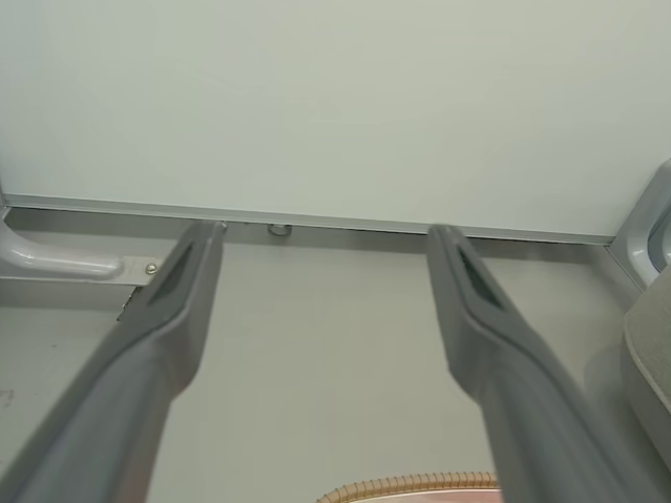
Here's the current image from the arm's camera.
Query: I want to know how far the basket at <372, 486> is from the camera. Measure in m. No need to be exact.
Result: ~0.40 m
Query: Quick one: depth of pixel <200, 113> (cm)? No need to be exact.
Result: ~61 cm
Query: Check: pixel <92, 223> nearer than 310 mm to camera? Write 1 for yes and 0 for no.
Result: 0
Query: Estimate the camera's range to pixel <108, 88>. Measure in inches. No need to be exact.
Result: ~22 in
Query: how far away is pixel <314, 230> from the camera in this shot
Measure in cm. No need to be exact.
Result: ~85 cm
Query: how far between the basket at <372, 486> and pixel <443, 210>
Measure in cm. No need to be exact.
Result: ~46 cm
